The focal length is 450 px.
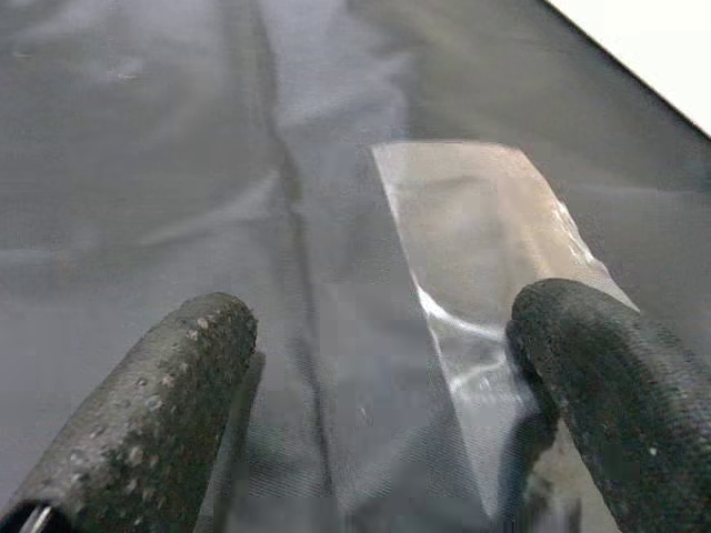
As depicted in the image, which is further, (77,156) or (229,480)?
(77,156)

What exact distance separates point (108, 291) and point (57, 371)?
0.98 inches

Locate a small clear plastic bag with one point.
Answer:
(488,289)

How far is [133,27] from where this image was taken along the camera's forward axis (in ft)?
0.722

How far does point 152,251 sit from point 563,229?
0.133m

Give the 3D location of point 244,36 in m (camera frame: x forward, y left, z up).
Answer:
(0.221, 0.057, 0.113)

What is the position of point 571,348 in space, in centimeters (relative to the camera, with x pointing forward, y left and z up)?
(8.2, -3.8, -1.5)

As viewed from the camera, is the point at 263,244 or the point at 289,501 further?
the point at 263,244

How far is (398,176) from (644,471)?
0.119 m

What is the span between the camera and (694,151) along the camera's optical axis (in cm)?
19.0

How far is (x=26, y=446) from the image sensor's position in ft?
0.327

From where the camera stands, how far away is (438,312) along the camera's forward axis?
12.4 centimetres

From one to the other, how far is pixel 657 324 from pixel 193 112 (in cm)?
17.4

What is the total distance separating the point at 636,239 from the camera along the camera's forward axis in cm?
15.4

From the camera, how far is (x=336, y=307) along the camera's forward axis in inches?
4.96

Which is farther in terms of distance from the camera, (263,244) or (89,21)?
(89,21)

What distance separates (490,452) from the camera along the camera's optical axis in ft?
0.335

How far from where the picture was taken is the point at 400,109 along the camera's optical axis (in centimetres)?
19.0
